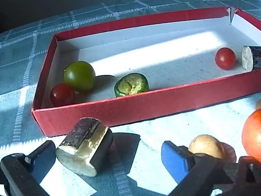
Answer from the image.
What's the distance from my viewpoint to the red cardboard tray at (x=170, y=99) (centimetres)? Roughly 18.0 centimetres from the viewpoint.
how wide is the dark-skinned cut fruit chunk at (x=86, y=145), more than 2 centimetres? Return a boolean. true
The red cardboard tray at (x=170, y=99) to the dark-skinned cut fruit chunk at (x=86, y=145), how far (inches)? Roughly 3.2 inches.
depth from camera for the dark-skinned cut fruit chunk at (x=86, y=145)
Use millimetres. 144 millimetres, roughly.
